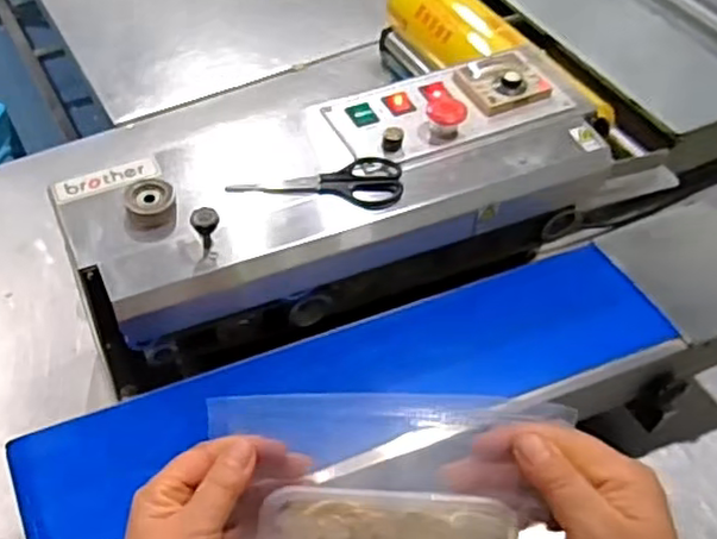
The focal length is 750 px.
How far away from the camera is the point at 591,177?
808 millimetres

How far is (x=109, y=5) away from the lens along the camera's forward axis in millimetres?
1319

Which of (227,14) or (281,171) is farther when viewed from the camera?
(227,14)

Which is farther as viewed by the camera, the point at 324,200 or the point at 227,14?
the point at 227,14

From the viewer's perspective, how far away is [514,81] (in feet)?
2.695

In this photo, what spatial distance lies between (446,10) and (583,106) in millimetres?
402

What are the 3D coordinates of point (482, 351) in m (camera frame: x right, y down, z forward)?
(0.127, 0.092, 0.854)

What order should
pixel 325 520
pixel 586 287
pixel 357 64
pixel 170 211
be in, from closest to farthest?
pixel 325 520, pixel 170 211, pixel 586 287, pixel 357 64

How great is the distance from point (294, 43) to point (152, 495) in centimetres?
104.7

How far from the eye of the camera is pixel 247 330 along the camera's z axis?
2.415 ft

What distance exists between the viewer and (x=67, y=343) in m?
0.882

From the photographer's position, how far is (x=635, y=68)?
1.170 metres

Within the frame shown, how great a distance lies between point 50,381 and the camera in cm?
85.3

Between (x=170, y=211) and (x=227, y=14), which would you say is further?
(x=227, y=14)

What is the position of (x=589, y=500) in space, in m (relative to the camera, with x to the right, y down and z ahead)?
(0.106, 0.110, 0.374)

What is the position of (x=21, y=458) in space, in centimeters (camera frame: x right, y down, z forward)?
(-31.1, 17.4, 64.3)

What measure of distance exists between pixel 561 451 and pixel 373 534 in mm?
102

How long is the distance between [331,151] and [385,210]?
0.300 ft

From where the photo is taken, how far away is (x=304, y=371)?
0.836 meters

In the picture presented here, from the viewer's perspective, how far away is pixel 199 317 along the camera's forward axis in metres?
0.688

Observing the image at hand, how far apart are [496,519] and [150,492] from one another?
0.180 metres

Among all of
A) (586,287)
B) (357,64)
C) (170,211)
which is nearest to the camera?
(170,211)

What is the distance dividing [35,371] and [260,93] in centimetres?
58.4
